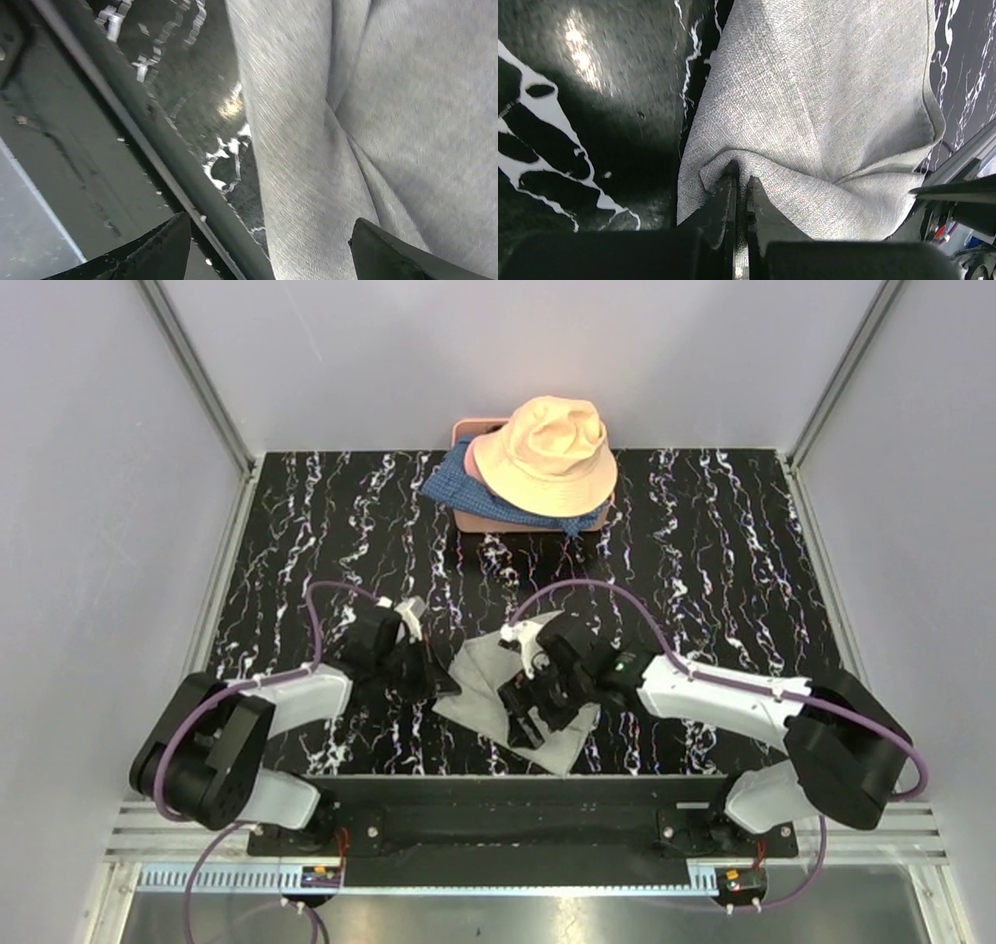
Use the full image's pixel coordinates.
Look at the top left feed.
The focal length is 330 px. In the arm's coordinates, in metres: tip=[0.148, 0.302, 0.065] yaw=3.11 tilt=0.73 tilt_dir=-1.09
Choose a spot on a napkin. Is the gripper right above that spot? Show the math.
Napkin: at (419, 102)
Going straight down, the gripper lands at: (290, 205)
Offset right in the picture ~ 0.058 m
Offset up in the picture ~ 0.053 m
Picture right, in the arm's axes = (cos(yaw), sin(yaw)) = (cos(3.11), sin(3.11)) = (-1.000, 0.032)
Picture up, in the arm's axes = (-sin(yaw), cos(yaw)) = (-0.032, -1.000)
Move = offset right * picture right + offset up * picture up = 0.058 * (-1.000, 0.032) + 0.053 * (-0.032, -1.000) = (-0.060, -0.051) m
Target = tip + move = (0.148, 0.302) + (-0.060, -0.051) = (0.088, 0.251) m
Length of the move = sqrt((-0.060)**2 + (-0.051)**2) = 0.079 m
Lined up (within 0.02 m)? 0.079 >= 0.02, so no
